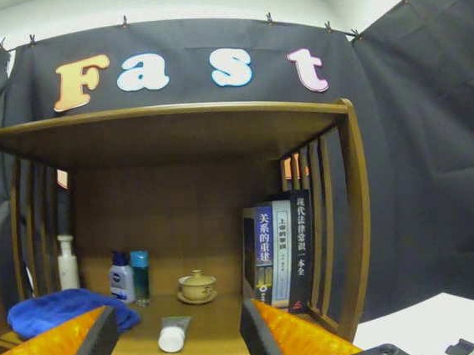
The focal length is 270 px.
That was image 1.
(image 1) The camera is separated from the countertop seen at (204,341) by 374 mm.
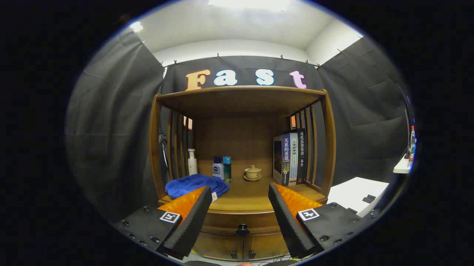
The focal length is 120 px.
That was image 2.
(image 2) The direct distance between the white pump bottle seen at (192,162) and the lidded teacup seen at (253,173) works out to 307 mm.
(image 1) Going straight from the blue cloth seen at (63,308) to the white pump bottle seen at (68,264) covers 197 mm.
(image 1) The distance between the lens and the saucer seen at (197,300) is 550 mm.
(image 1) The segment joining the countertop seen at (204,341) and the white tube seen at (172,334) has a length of 71 mm.
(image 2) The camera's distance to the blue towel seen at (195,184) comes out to 365 mm.
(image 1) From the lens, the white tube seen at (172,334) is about 338 mm away.
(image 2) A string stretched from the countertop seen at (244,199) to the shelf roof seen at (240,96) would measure 410 mm.
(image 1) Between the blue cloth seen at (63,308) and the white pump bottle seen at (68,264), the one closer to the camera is the blue cloth.
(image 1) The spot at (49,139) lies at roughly 374 mm from the camera.
